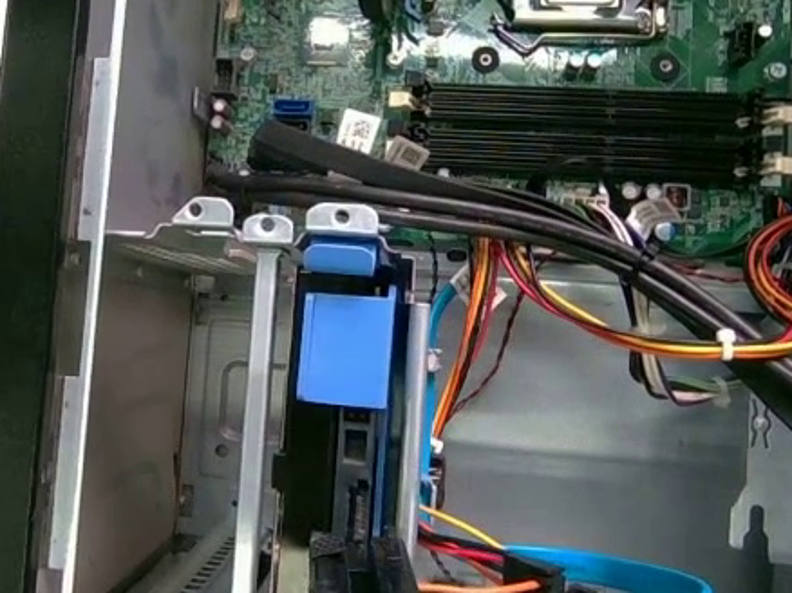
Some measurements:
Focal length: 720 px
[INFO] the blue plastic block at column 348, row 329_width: 0.9 inches
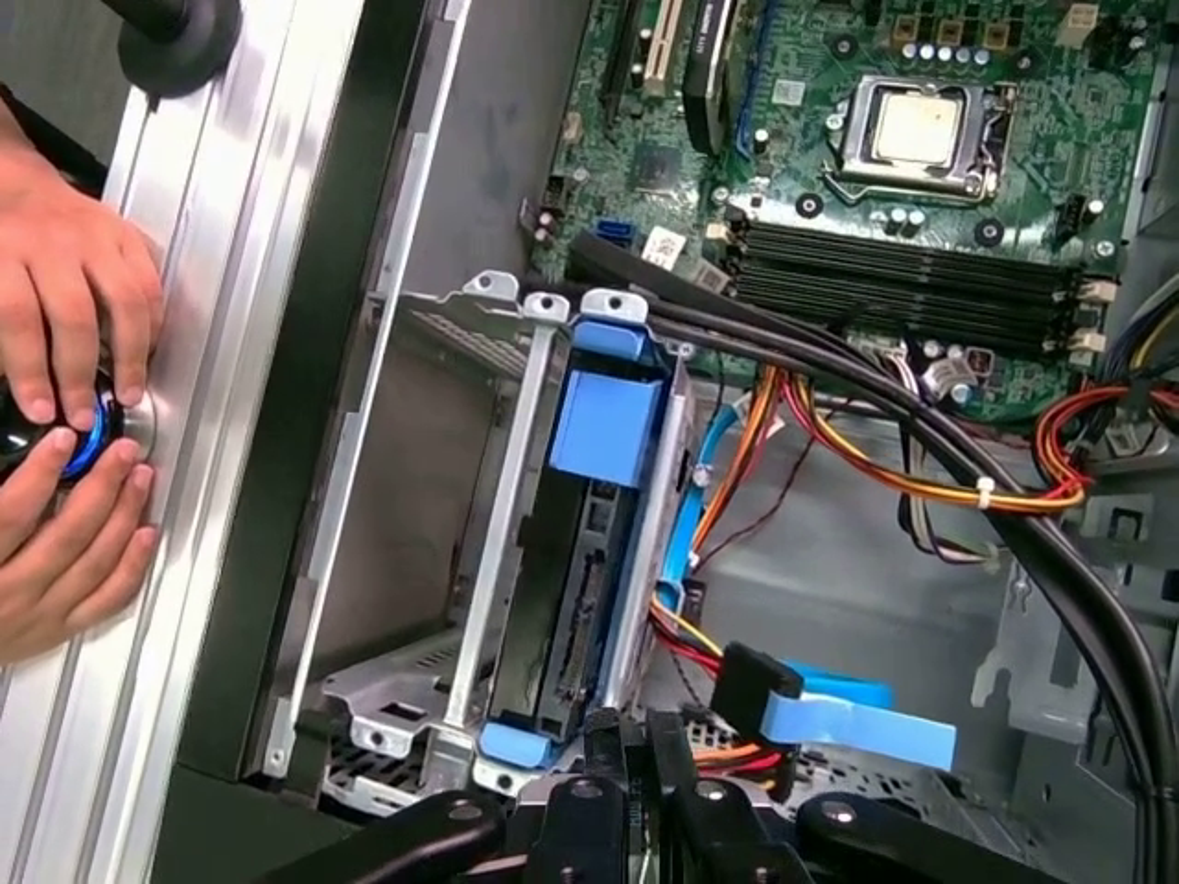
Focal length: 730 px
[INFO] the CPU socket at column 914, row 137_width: 1.9 inches
